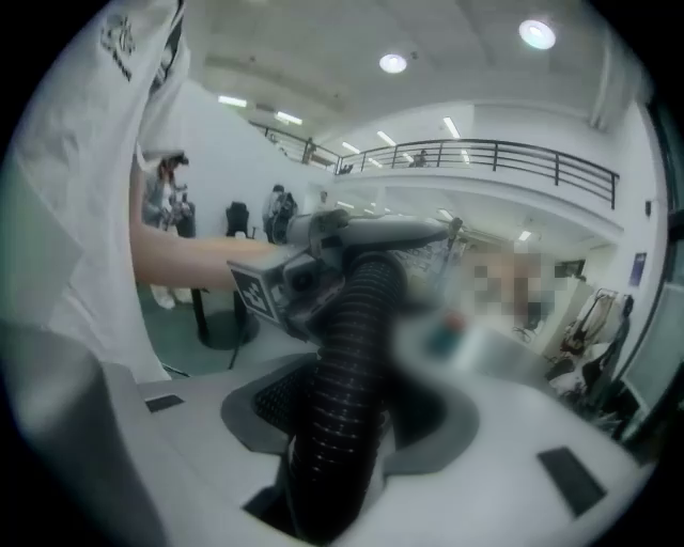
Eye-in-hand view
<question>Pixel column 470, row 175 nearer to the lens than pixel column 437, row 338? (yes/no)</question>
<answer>no</answer>
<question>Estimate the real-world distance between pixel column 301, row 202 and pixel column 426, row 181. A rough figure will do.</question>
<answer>about 3.2 m</answer>
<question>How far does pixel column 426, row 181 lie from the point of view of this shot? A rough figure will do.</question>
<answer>about 3.3 m</answer>
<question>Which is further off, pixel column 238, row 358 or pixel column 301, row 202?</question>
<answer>pixel column 301, row 202</answer>
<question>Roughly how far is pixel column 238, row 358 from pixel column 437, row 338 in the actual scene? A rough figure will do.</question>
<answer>about 2.0 m</answer>
